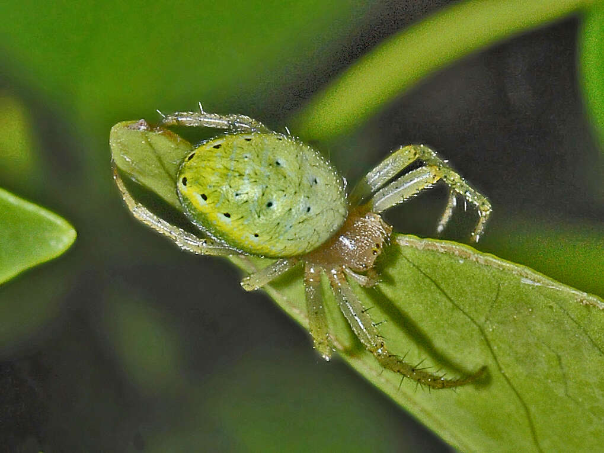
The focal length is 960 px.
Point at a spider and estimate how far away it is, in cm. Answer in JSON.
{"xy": [303, 217], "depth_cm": 2.8}
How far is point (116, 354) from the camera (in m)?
0.034
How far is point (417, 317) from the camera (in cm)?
2.5
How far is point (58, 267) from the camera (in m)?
0.034
